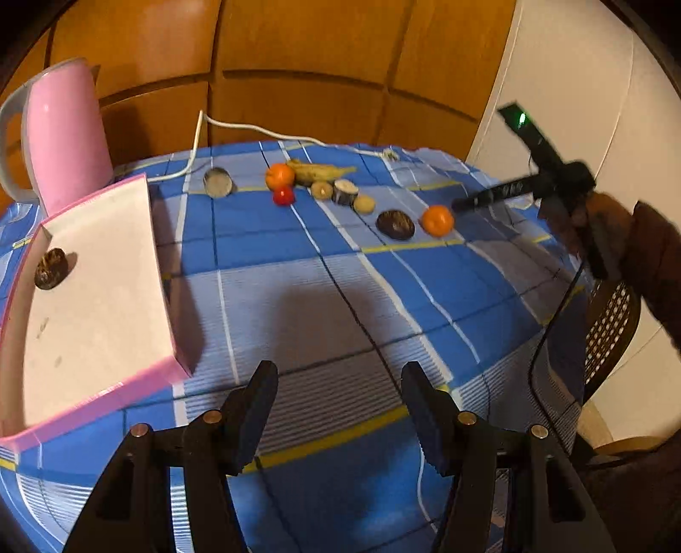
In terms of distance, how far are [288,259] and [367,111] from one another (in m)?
0.503

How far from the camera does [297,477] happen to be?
114mm

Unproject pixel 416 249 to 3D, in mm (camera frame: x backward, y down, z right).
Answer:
(-287, -54, 89)

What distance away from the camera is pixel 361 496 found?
4.43 inches

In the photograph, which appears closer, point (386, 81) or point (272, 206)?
point (272, 206)

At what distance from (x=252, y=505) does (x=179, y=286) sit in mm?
166

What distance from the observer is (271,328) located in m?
0.176

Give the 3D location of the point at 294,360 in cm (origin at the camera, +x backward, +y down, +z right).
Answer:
(-16.1, 4.1, -2.8)

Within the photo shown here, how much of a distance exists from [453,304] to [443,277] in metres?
0.039

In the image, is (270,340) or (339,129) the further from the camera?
(339,129)

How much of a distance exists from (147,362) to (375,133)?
2.159 feet

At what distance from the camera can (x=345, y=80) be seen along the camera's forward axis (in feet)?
1.405

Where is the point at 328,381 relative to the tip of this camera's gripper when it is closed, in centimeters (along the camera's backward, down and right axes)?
(-2.5, 1.7, -0.6)

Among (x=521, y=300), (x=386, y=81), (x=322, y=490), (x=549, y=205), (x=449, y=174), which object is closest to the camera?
(x=322, y=490)

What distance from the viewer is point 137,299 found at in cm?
16.2

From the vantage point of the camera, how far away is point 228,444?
6.3cm

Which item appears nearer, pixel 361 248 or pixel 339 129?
pixel 361 248

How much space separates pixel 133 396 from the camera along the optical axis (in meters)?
0.110

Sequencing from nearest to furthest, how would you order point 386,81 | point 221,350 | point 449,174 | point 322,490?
point 322,490, point 221,350, point 386,81, point 449,174

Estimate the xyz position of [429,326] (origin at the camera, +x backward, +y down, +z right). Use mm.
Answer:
(-203, 24, 73)

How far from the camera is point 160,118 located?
327mm

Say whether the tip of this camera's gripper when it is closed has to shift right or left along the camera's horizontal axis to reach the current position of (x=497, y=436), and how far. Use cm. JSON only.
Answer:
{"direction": "right", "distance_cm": 5.0}

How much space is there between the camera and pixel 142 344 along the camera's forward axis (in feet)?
0.463

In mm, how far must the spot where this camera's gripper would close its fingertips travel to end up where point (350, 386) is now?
33

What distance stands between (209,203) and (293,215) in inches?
4.16

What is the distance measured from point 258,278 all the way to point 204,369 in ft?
0.294

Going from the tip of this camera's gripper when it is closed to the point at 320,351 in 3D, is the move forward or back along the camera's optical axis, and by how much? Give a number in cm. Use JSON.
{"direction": "forward", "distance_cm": 3.9}
